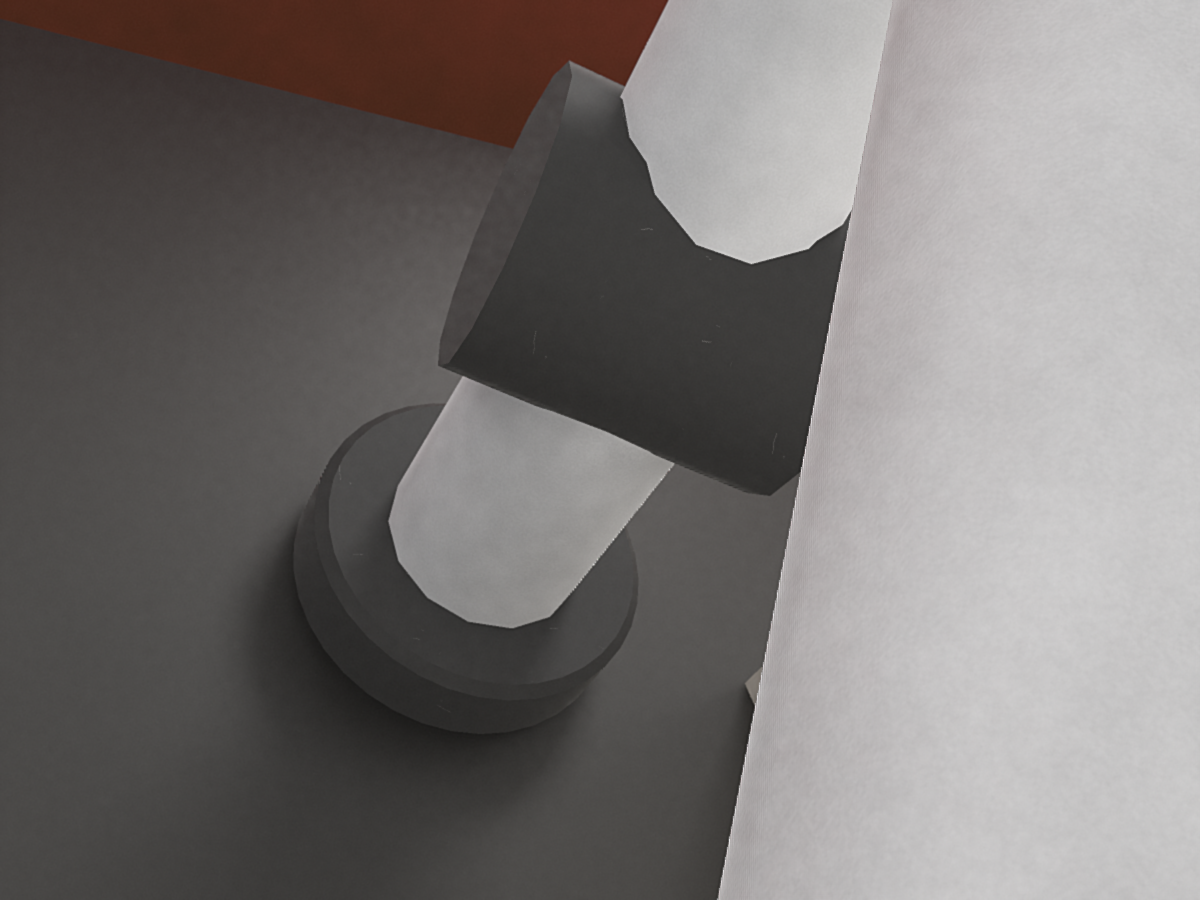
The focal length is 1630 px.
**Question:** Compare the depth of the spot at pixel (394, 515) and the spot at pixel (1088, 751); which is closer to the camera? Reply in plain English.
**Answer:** The spot at pixel (1088, 751) sits closer.

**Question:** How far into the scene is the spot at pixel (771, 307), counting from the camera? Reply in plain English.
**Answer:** That's 45.3 cm.

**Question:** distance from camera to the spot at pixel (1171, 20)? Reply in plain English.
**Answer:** About 20.8 cm from the camera.

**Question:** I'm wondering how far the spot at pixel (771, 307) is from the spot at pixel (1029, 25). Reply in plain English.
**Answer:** roughly 23.8 cm

